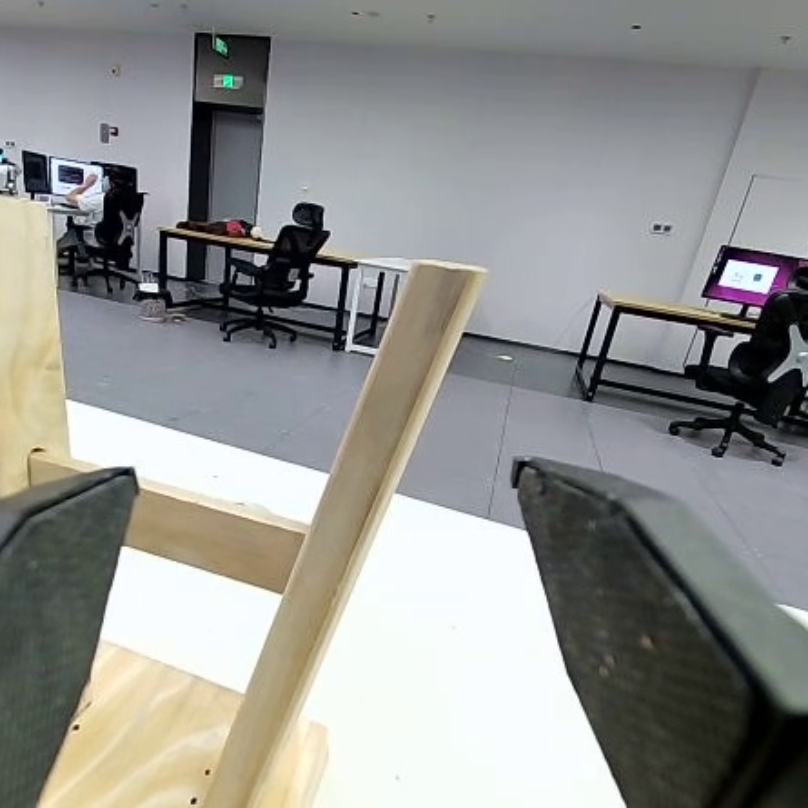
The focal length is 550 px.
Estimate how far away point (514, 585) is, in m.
0.381
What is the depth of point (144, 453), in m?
0.502
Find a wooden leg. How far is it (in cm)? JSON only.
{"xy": [420, 340], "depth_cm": 14.5}
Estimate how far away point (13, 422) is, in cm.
19.4
